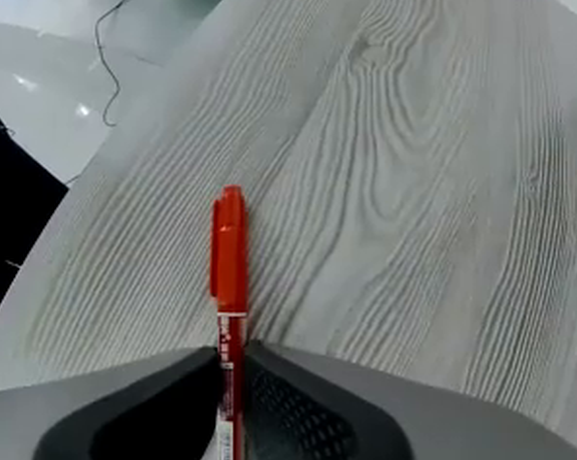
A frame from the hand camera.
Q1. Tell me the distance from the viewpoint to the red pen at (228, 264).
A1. Around 10.7 cm.

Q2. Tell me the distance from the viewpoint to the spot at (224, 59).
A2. Around 13.9 cm.

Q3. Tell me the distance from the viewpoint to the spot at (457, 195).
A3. Around 12.7 cm.

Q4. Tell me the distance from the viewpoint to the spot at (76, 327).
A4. Around 9.9 cm.

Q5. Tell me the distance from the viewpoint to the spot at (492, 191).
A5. Around 12.9 cm.

